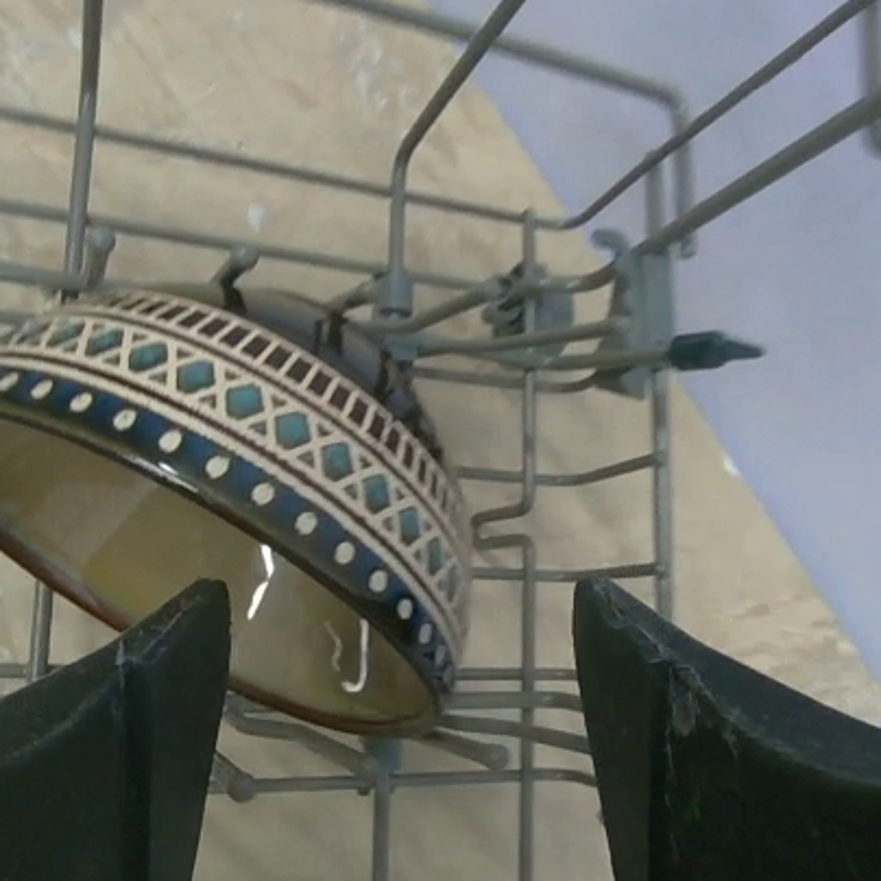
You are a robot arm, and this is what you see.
Sideways distance, fingertips to the blue-and-white patterned bowl @ 221,493? Use a full sentence.
The arm's lateral step to align the jaws with the blue-and-white patterned bowl @ 221,493 is 1.0 in to the left.
How far does the blue-and-white patterned bowl @ 221,493 lie from the point of view of this shot? Use a full sentence.
Judging by eye, the blue-and-white patterned bowl @ 221,493 is 5.0 in from the camera.
